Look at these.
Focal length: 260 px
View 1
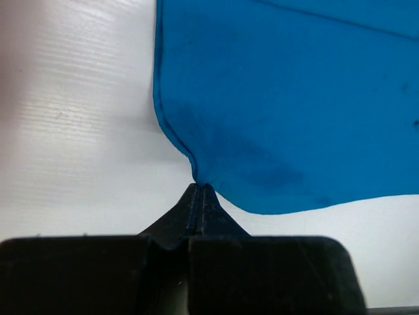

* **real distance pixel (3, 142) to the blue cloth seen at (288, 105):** 20.7 cm.
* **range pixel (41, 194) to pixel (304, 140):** 21.7 cm.
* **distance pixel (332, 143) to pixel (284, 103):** 6.5 cm.
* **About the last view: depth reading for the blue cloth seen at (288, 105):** 20.3 cm.
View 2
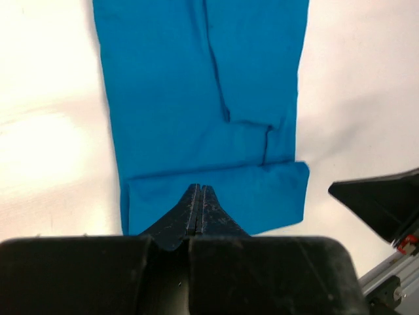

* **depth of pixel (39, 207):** 24.0 cm.
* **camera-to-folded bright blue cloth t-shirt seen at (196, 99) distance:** 28.6 cm.
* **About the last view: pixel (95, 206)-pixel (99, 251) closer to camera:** Pixel (99, 251).
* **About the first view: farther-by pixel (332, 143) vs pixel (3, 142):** 5.6 cm.
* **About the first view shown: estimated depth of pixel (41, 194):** 19.5 cm.
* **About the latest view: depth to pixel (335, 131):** 39.8 cm.
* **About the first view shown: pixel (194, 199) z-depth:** 11.5 cm.
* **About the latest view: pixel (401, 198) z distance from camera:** 24.3 cm.
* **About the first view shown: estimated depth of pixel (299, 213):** 26.4 cm.
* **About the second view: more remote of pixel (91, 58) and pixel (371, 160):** Pixel (371, 160).
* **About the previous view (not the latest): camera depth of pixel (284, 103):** 20.2 cm.
